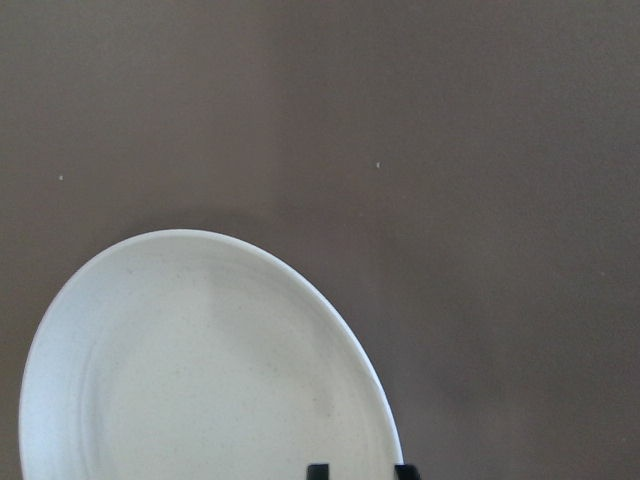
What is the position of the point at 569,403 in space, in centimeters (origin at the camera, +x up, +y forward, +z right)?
(-6.1, 17.1, 9.2)

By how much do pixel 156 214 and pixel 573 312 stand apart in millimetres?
197

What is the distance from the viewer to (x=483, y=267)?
0.18m

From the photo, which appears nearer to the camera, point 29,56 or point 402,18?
point 402,18

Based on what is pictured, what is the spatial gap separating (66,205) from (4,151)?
6.5cm

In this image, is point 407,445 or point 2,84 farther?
point 2,84

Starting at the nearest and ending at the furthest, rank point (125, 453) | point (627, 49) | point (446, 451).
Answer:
point (627, 49) < point (446, 451) < point (125, 453)

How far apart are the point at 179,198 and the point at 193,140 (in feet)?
0.10

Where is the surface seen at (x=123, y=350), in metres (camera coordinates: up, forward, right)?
(-0.058, 0.238, -0.102)

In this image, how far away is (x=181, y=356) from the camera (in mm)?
227

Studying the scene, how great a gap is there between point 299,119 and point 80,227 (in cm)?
14.6

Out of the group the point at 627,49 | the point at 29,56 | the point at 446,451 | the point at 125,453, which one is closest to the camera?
the point at 627,49

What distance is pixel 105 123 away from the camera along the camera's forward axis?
255 mm

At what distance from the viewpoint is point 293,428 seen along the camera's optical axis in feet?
0.68

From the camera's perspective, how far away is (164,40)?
0.783 ft

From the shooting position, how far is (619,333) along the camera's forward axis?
16.4 centimetres

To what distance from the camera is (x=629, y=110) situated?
0.16 meters

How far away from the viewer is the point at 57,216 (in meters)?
0.27

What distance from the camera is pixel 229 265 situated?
0.21m

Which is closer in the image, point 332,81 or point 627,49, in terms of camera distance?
point 627,49

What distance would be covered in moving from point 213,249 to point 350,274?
0.207ft

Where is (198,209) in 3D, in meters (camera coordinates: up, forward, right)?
(0.015, 0.232, -0.061)

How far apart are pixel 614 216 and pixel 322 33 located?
13.9 centimetres
